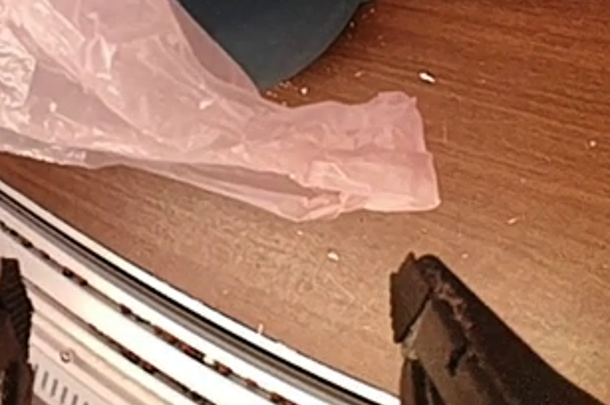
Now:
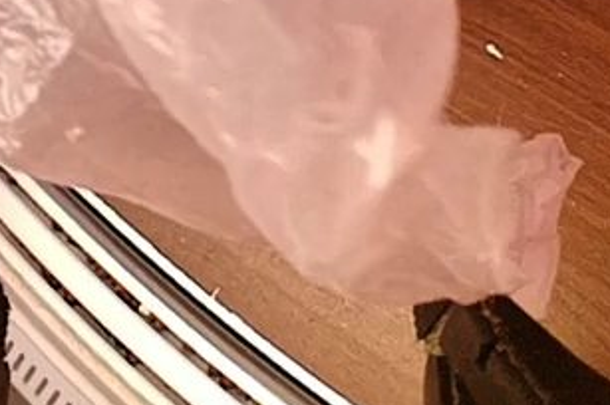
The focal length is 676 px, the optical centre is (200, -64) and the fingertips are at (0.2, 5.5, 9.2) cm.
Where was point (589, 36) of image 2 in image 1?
[498, 44]
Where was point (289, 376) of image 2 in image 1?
[298, 368]
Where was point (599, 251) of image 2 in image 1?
[554, 211]
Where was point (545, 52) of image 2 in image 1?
[467, 66]
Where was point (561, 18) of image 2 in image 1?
[473, 37]
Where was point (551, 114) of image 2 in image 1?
[484, 113]
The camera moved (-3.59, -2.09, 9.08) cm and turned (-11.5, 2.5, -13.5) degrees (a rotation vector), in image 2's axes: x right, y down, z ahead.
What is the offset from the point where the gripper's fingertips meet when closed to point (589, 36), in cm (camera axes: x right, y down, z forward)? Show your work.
Match in image 1: (498, 44)
Lens distortion: too large to triangulate
Depth ≈ 26.4 cm
Right of the camera ≈ 17.3 cm
Down from the camera ≈ 4.5 cm
Offset = (right, down, depth) − fingertips = (17.3, 4.5, 26.4) − (0.2, 5.5, 9.2) = (17.1, -1.0, 17.2) cm
Would closing now pinch that exact spot? no
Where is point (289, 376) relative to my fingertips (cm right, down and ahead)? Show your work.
Match in image 1: (298, 368)
Lens distortion: too large to triangulate
Depth ≈ 28.7 cm
Right of the camera ≈ 4.4 cm
Down from the camera ≈ 22.1 cm
Offset = (right, down, depth) − fingertips = (4.4, 22.1, 28.7) − (0.2, 5.5, 9.2) = (4.2, 16.6, 19.5) cm
Would closing now pinch that exact spot? no
